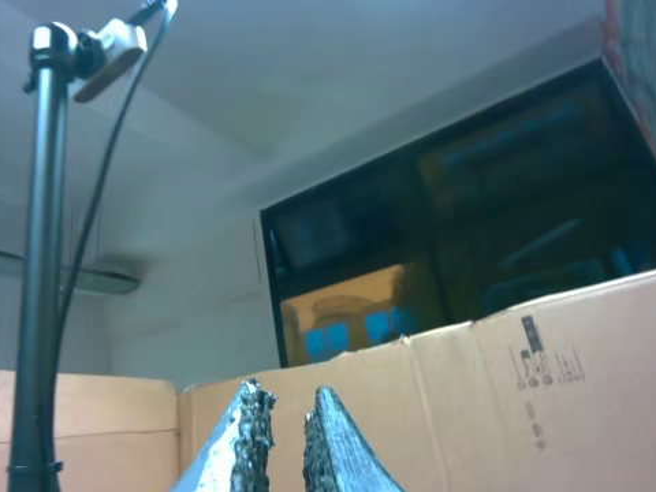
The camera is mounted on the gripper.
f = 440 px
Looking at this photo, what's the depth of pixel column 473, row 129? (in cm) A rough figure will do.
Roughly 274 centimeters.

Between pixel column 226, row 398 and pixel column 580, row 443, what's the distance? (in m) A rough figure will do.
About 0.83 meters apart.

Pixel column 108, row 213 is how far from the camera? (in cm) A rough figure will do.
350 centimeters.

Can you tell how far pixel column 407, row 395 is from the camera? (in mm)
Roughly 923 millimeters.

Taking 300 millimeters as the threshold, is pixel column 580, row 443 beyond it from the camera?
yes

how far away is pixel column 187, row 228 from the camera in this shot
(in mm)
About 3720 millimeters.

